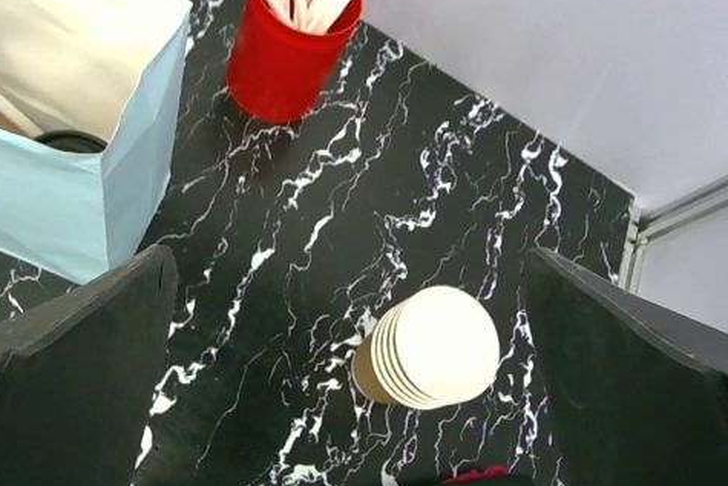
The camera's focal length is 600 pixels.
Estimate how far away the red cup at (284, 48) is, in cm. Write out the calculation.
Actual size ≈ 9.9 cm
Edge pixels: (238, 35), (336, 64)
Size in the image = √((336 - 238)² + (64 - 35)²) = 102 px
Depth = focal length × actual size / size in the image = 600 × 9.9 / 102 = 58.2 cm
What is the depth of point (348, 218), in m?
0.638
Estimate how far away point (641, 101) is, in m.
0.686
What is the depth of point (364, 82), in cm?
72.3
